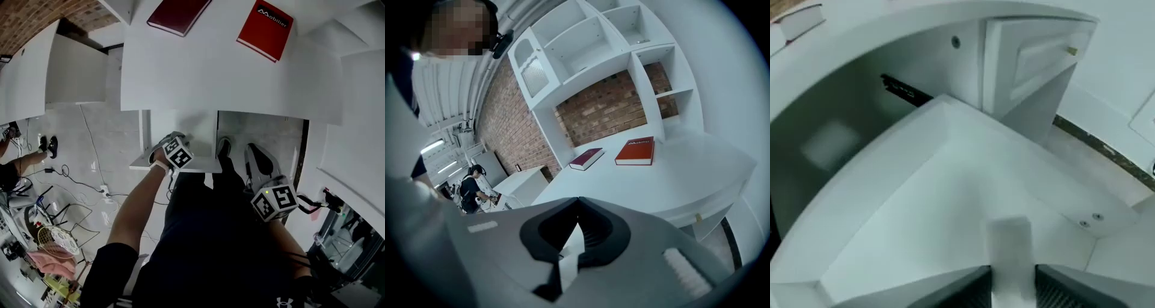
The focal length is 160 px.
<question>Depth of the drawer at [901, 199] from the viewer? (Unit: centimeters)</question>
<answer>23.3 centimeters</answer>
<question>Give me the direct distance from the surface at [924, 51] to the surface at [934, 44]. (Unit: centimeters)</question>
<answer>2.8 centimeters</answer>
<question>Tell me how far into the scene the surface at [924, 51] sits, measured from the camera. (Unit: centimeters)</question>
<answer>23.8 centimeters</answer>
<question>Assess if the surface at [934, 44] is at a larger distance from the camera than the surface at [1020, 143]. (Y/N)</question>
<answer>Y</answer>
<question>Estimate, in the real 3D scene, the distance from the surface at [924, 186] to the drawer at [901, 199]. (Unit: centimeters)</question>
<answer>3.8 centimeters</answer>
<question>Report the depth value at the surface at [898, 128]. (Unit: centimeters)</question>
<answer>21.2 centimeters</answer>
